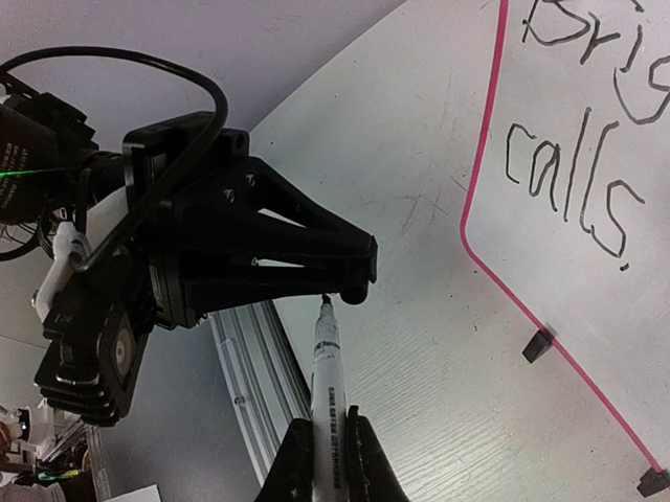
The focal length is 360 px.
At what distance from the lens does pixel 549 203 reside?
20.5cm

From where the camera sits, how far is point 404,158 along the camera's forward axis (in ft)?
1.371

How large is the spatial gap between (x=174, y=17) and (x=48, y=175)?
46.3 cm

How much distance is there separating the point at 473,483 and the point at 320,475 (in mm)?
263

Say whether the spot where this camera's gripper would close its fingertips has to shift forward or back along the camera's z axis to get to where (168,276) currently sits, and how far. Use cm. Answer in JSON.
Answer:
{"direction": "forward", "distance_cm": 5.4}

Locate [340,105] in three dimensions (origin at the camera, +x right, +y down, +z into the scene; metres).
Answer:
(0.021, -0.222, 0.522)

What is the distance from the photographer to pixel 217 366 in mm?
453

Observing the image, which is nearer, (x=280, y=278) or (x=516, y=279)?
(x=280, y=278)

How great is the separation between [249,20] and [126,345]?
0.578 m

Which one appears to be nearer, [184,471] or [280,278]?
[280,278]

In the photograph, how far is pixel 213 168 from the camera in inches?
6.24

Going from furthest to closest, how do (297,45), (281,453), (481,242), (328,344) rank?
(297,45) > (481,242) > (328,344) > (281,453)

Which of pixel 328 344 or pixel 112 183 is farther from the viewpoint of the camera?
pixel 112 183

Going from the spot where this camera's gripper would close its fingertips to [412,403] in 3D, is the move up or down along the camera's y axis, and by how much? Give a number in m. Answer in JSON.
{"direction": "down", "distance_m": 0.091}

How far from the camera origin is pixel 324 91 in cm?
55.9

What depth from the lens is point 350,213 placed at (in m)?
0.433

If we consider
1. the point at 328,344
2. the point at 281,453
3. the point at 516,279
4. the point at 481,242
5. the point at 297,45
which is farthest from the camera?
the point at 297,45

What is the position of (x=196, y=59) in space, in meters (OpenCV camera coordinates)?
(-0.218, -0.319, 0.517)

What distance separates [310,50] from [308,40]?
21 millimetres

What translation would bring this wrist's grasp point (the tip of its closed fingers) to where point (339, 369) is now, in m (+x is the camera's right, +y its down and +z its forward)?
(0.001, -0.017, 0.007)

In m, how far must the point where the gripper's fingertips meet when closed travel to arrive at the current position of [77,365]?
0.072

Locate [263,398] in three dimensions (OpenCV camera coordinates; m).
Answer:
(-0.074, 0.172, 0.389)

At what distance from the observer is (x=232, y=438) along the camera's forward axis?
395 mm

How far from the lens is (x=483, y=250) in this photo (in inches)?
11.40

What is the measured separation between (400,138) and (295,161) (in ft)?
0.555

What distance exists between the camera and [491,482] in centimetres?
24.0

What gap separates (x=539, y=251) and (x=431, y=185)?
0.576 feet
